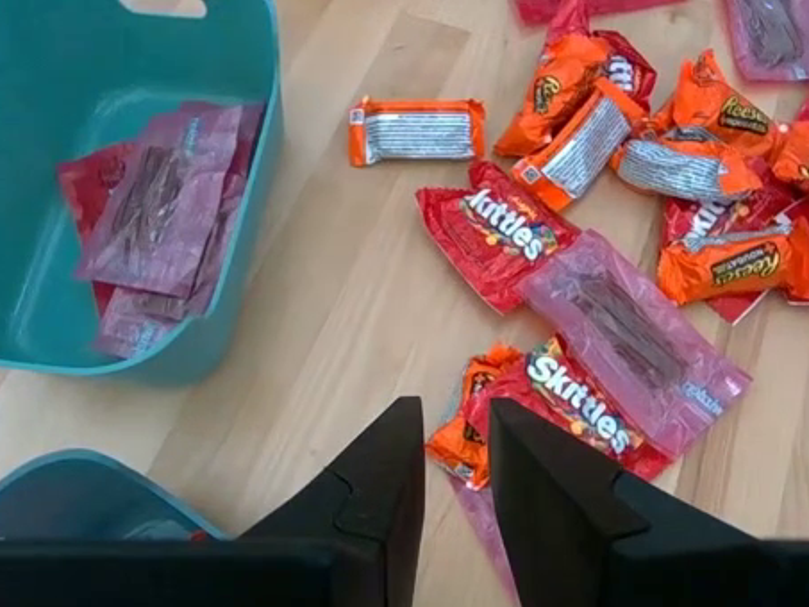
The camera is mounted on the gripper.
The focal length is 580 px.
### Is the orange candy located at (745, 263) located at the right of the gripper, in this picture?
Yes.

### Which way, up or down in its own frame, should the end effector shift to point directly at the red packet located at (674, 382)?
Down.

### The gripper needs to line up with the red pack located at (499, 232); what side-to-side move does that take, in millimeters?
Right by 35 mm.

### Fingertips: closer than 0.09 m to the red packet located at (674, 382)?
No.

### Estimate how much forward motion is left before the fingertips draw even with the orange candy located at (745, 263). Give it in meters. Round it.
Approximately 0.18 m.

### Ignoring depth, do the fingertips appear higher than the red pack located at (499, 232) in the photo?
No.

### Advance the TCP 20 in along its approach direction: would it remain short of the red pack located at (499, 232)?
No.

